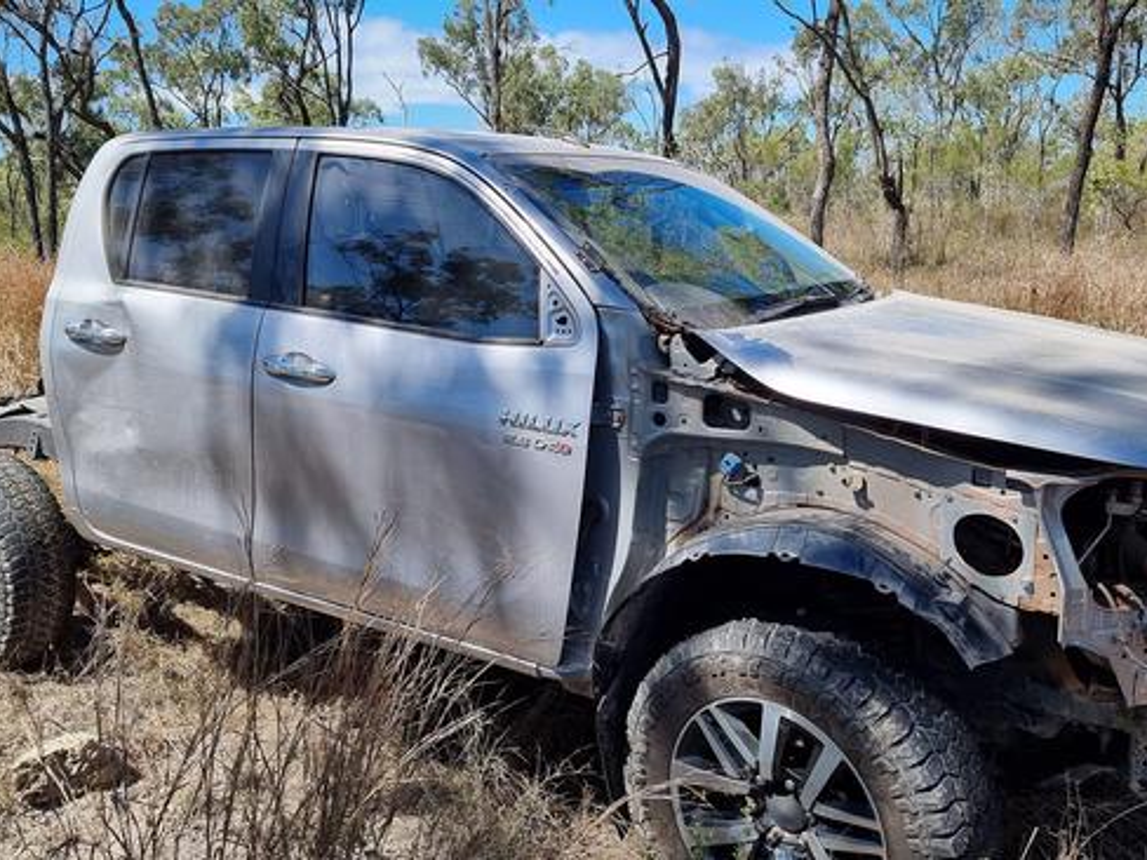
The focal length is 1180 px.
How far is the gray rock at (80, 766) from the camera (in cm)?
309.0
